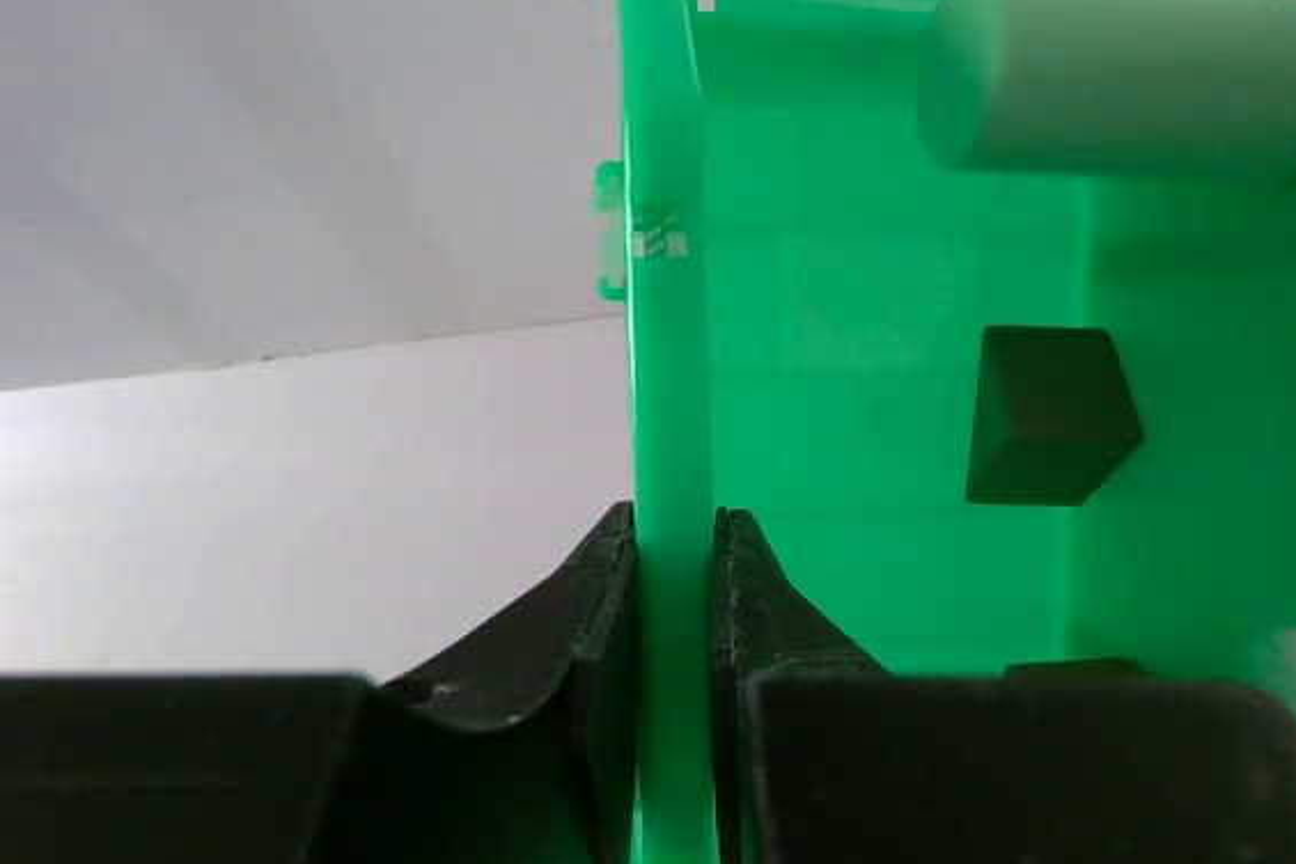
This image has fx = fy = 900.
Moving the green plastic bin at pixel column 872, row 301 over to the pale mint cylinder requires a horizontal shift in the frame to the right.
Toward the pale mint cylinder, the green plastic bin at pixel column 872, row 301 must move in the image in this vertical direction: up.
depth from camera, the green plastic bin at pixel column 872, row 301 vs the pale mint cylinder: farther
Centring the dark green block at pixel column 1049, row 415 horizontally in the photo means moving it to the left.
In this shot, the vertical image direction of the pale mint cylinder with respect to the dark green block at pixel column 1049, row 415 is up.
